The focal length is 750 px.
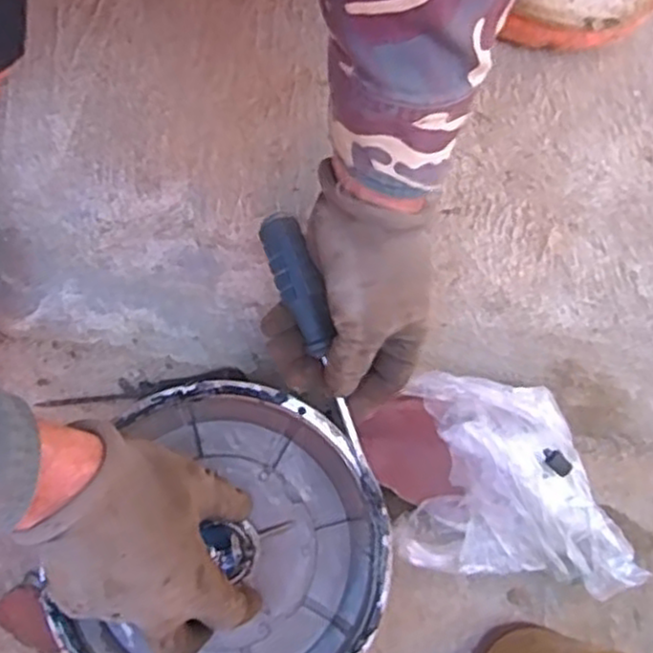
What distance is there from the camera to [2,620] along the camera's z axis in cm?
51.5

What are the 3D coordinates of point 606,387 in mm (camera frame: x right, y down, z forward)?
(200, 44, 536)

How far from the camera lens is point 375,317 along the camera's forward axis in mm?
431

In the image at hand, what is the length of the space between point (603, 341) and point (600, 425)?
6.4 centimetres

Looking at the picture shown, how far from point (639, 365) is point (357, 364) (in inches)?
8.45

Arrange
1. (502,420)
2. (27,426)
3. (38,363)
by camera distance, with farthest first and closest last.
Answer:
(38,363), (502,420), (27,426)

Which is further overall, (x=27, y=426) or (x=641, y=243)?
(x=641, y=243)

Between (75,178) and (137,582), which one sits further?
(75,178)

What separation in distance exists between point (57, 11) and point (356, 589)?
17.13 inches

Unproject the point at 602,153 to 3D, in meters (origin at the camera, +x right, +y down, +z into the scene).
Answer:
(0.190, -0.119, 0.519)

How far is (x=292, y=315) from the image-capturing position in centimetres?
48.6

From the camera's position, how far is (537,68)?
20.28 inches

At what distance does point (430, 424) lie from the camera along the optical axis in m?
0.527

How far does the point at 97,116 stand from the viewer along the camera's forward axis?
1.700ft

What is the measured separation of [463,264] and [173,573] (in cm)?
28.2

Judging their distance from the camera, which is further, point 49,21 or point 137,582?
point 49,21

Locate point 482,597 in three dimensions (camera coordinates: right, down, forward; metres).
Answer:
(0.112, 0.194, 0.533)

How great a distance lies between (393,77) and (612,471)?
34.4 centimetres

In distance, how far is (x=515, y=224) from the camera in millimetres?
523

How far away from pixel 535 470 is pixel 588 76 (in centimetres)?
26.9

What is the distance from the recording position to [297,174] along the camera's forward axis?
0.521m

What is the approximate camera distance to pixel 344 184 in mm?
415

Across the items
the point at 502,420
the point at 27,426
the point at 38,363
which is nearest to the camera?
the point at 27,426
